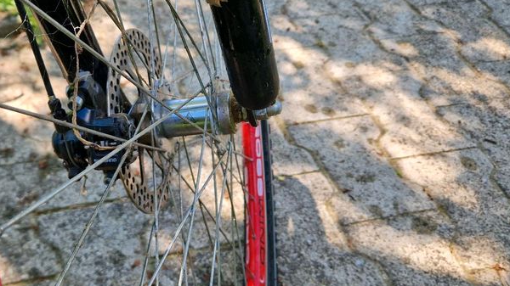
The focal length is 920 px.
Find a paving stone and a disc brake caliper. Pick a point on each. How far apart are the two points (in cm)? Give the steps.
Paving stone: pixel (359, 167), depth ≈ 107.8 cm
Disc brake caliper: pixel (89, 129), depth ≈ 67.6 cm
Offset across the image ≈ 29.8 cm
Depth offset = 107.8 - 67.6 = 40.2 cm
Total distance = √(offset across the image² + depth offset²) = √(29.8² + 40.2²) = 50.0 cm
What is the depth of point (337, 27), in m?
1.342
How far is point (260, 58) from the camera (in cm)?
69.3
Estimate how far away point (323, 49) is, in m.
1.295
